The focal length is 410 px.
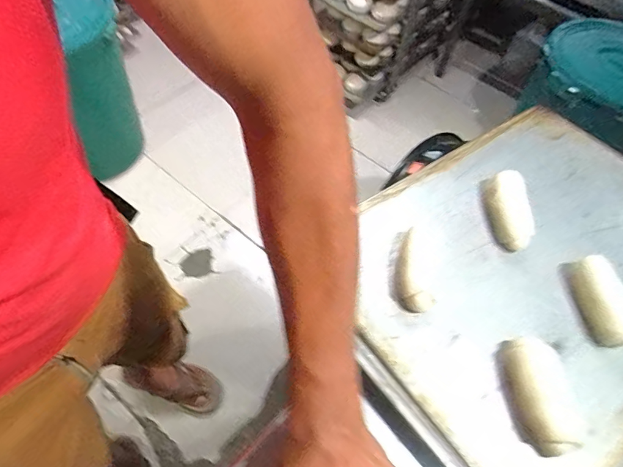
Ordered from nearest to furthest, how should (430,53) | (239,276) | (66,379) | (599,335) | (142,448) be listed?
(599,335), (66,379), (142,448), (239,276), (430,53)

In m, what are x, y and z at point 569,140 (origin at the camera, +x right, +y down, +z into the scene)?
(0.347, -0.125, 0.557)

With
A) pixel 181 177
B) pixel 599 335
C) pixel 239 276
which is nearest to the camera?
pixel 599 335

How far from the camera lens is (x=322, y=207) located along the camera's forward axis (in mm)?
272

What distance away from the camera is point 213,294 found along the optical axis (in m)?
1.274

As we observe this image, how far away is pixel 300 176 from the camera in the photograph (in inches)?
10.32

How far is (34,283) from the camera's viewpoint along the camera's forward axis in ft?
0.957

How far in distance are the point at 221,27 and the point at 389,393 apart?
310 mm

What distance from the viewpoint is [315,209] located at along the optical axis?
10.65 inches

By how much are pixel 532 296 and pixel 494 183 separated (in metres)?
0.134

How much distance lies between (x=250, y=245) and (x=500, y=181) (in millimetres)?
998

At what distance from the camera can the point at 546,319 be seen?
1.347 ft

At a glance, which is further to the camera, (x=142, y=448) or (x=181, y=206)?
(x=181, y=206)

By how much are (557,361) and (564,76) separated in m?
1.477

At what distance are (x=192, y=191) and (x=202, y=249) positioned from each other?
0.238 meters

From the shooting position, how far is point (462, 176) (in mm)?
508

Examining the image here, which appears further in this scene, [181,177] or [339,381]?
[181,177]

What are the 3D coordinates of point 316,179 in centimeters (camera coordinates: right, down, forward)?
(0.3, -3.5, 26.6)

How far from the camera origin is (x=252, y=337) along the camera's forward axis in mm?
1215

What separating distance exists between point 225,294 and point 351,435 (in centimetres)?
103.0

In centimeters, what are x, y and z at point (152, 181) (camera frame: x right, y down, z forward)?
(-54.7, -18.0, 142.6)

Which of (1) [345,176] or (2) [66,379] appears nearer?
(1) [345,176]

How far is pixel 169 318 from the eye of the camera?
66.6 centimetres
